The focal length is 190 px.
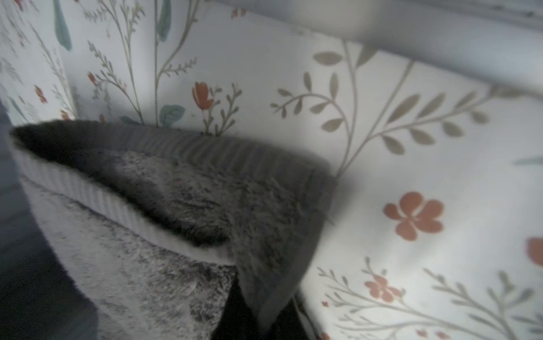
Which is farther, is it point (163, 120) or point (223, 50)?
point (163, 120)

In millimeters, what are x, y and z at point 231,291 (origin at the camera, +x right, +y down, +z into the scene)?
(-11, 43, 69)

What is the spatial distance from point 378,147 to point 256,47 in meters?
0.05

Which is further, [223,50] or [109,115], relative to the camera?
[109,115]

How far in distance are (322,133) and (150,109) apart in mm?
97

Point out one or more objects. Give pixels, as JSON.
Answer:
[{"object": "grey towel", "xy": [147, 280]}]

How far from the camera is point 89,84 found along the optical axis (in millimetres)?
130

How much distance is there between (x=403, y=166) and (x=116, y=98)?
156 mm

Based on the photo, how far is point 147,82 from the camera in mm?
102

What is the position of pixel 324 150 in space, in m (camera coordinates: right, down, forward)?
(0.023, -0.005, 0.070)

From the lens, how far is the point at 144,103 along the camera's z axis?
4.32 inches

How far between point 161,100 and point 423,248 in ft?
0.43

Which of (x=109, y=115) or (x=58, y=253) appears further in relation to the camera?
(x=58, y=253)

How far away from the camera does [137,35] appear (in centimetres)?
9.3

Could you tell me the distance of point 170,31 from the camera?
84mm

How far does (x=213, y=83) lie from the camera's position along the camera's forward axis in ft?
0.27

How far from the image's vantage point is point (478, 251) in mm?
59

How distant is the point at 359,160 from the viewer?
0.07 meters
